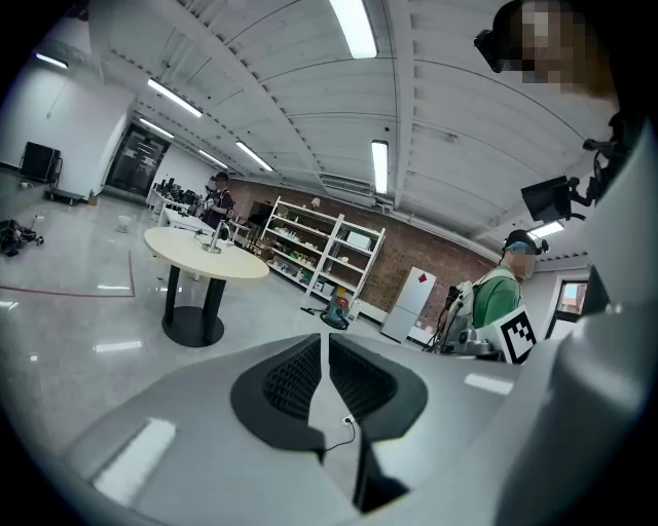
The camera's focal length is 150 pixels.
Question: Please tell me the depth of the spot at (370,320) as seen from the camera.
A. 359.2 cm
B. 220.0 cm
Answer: A.

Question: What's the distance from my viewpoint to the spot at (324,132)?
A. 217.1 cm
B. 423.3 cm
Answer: A.

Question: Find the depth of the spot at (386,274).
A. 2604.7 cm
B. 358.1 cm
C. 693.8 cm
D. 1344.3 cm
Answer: B.

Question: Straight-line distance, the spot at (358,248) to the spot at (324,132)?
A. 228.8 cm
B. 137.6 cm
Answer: A.

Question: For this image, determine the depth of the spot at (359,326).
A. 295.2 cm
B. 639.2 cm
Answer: A.

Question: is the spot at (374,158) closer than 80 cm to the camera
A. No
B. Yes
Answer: A.

